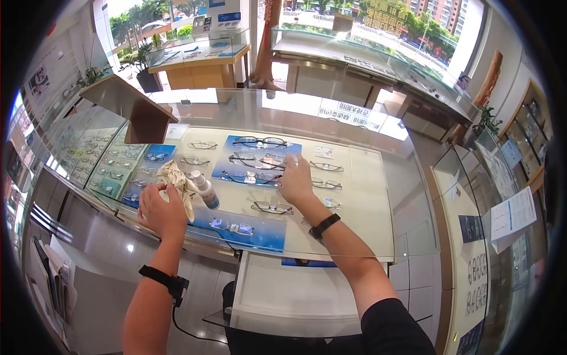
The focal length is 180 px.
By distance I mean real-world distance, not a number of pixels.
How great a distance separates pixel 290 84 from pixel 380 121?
1.772 m

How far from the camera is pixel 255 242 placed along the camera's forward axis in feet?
1.655

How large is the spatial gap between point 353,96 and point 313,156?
5.000 feet

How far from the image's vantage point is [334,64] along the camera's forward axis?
1.503 meters

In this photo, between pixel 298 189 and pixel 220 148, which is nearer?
pixel 298 189

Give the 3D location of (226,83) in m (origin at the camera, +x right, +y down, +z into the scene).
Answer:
(-0.586, -1.045, 1.661)

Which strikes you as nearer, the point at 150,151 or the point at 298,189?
the point at 298,189

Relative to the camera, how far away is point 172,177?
1.178 feet

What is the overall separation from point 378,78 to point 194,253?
7.429ft

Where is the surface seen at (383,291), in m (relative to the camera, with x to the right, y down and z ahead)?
(0.192, 0.205, 0.258)

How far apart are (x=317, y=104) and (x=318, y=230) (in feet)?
8.805

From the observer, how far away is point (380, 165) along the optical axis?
2.400 ft

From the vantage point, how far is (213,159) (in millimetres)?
691

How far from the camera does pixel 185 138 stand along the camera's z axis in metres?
0.730

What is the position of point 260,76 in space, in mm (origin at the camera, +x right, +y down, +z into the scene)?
(-269, -1296, 1933)

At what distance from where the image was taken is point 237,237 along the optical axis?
50.7 centimetres

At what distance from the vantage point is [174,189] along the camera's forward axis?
34.1cm

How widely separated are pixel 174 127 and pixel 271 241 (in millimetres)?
714

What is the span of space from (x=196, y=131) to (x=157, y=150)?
208mm

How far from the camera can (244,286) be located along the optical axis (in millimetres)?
509
